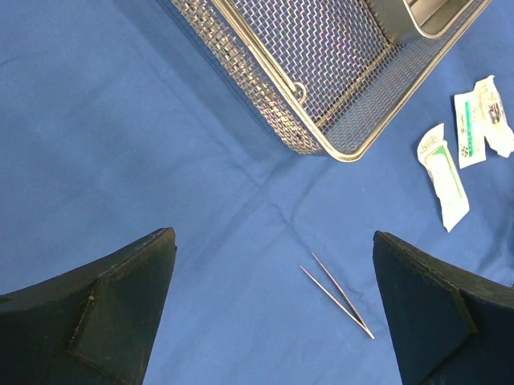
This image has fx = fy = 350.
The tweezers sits 10.3 inches from the gripper's fingertips.
